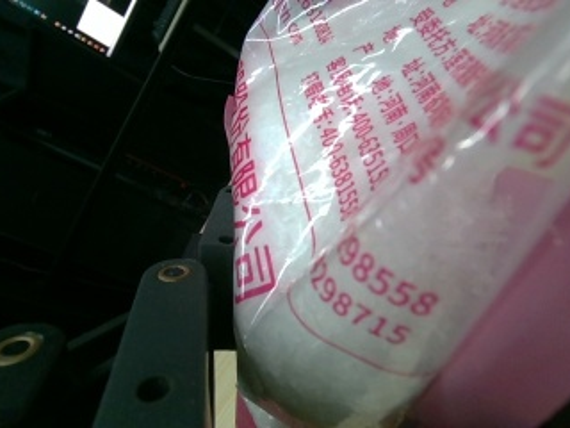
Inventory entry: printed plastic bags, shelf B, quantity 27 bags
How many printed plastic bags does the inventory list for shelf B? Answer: 27 bags
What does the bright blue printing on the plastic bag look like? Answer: The printing is pinkish red, not blue
What distance is the bag @ (x=442, y=205) from the camera at? Answer: Roughly 0.05 metres from the viewpoint.
camera to the surface at (x=102, y=31) distance pls Answer: 1.49 metres, roughly.
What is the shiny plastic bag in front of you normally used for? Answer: It is used to hold and protect the goods packed inside it.
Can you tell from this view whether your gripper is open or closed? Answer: No, its fingertips aren't clearly visible
